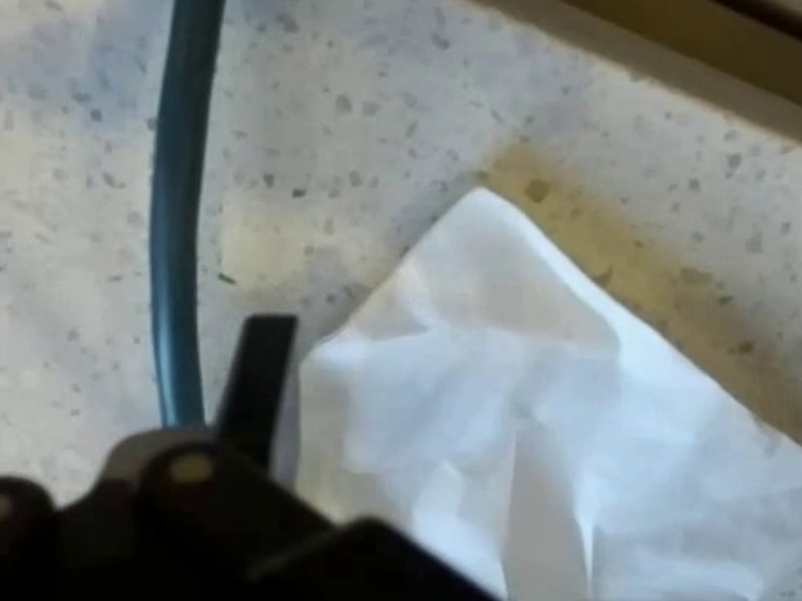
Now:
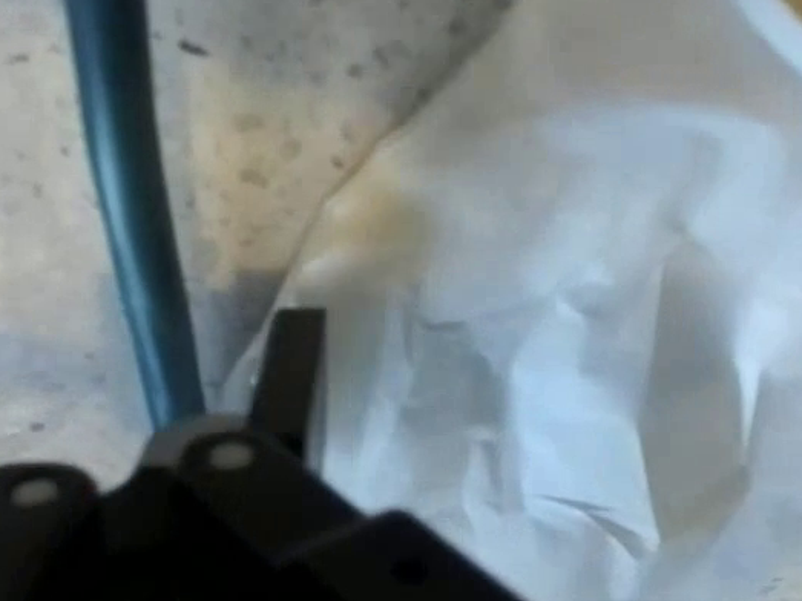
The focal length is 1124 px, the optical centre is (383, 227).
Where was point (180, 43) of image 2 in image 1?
[218, 275]
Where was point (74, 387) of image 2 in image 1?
hidden
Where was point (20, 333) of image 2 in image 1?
[90, 467]
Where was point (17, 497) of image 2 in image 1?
on the gripper
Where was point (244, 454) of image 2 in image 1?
on the gripper
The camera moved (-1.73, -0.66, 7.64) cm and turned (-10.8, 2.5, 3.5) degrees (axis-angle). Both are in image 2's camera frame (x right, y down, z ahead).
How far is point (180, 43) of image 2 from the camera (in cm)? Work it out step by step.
In image 1: (218, 275)
Lens distortion: small
Without the rotation = (218, 275) rotated by (10.8, -2.5, -3.5) degrees = (162, 73)
Disparity in y = 73 - 43 = 30 px
Pixels from centre = 73 - 227 = -154 px
Depth = (focal length × move down - pixels from centre × move ahead) / disparity = (1124 × (-0.66) - (-154) × 7.64) / 30 = (-741.84 - (-1176.56)) / 30 = 434.72 / 30 = 14.5 cm
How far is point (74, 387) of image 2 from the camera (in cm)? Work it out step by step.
In image 1: hidden, so can't triangulate
Depth ≈ 18.3 cm
